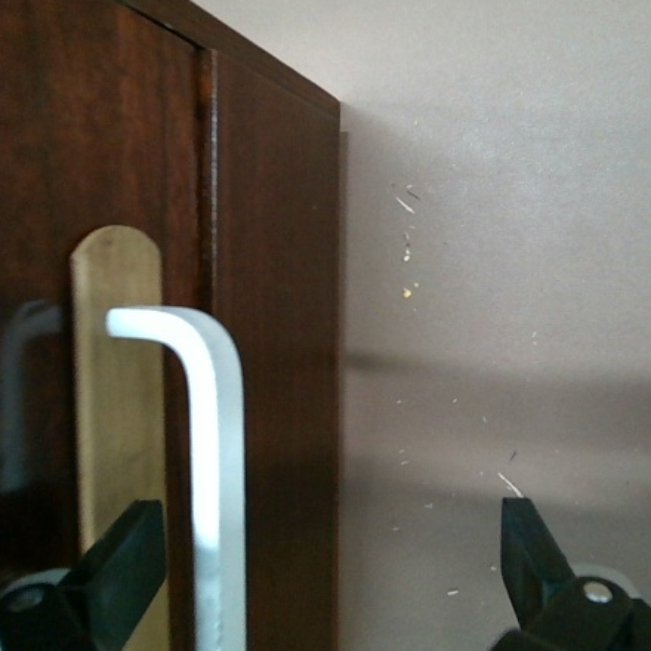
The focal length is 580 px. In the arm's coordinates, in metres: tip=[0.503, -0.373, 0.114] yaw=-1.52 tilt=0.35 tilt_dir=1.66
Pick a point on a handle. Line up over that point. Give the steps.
Handle: at (210, 459)
Going straight down, the gripper lands at: (434, 405)
Error right in the picture ~ -0.017 m
Error up in the picture ~ 0.029 m (as if seen from straight overhead; perspective puts the point's pixel below the landing spot)
Picture right, in the arm's axes = (cos(yaw), sin(yaw)) = (cos(-1.52), sin(-1.52)) = (0.051, -0.999)
Picture up, in the arm's axes = (-sin(yaw), cos(yaw)) = (0.999, 0.051)
Move = error right * picture right + error up * picture up = -0.017 * (0.051, -0.999) + 0.029 * (0.999, 0.051) = (0.028, 0.018) m
New position = tip + move = (0.503, -0.373) + (0.028, 0.018) = (0.531, -0.355) m
Length of the move = sqrt(0.028**2 + 0.018**2) = 0.033 m
Lined up already (within 0.02 m)? 0.033 >= 0.02, so no
